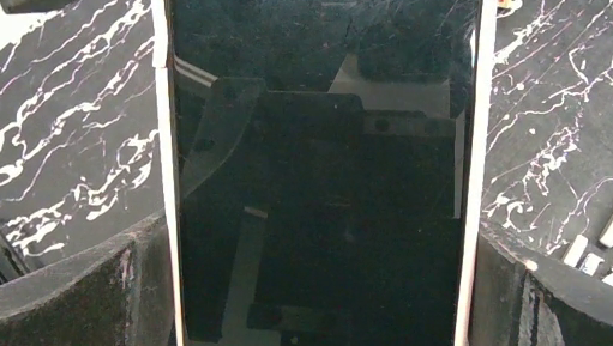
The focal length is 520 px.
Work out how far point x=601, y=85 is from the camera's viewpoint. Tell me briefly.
Relative to the camera, point x=601, y=85 sits at a depth of 18.2 inches.
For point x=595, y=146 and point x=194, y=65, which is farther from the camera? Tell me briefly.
Measured from the camera, the farther of point x=595, y=146 and point x=194, y=65 is point x=595, y=146.
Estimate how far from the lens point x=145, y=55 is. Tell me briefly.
The estimated depth of point x=145, y=55 from the camera is 23.4 inches.
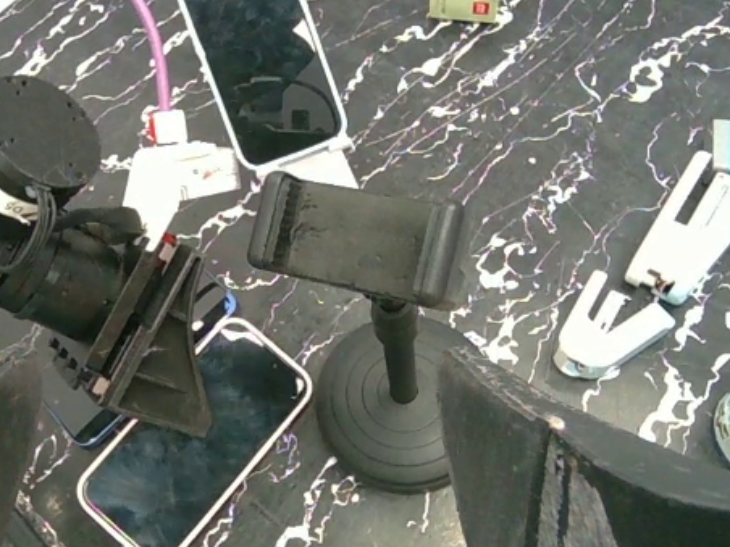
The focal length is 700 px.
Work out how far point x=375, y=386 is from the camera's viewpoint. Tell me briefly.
Relative to the camera, point x=375, y=386 sits at a depth of 17.1 inches.
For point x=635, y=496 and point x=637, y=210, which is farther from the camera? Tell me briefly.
Measured from the camera, the farther of point x=635, y=496 and point x=637, y=210 is point x=637, y=210.
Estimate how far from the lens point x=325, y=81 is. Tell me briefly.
The estimated depth of point x=325, y=81 from the camera is 17.9 inches.
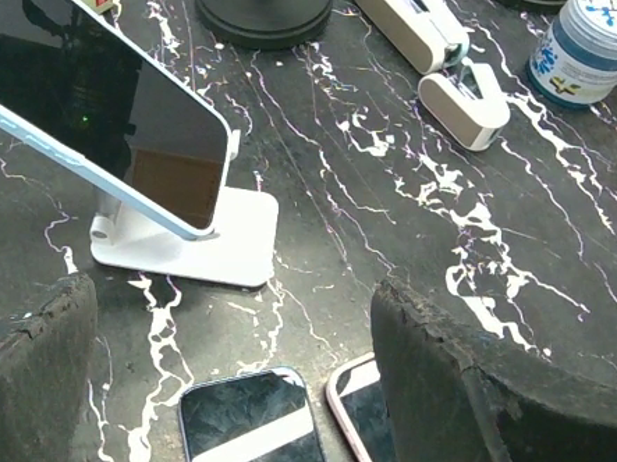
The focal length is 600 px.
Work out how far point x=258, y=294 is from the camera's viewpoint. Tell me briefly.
Relative to the camera, point x=258, y=294 sits at a depth of 14.4 inches.
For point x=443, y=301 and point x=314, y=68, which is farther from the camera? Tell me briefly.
Measured from the camera, the farther of point x=443, y=301 and point x=314, y=68 is point x=314, y=68.
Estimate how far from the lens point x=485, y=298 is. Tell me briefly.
The estimated depth of point x=485, y=298 from the camera is 15.4 inches.
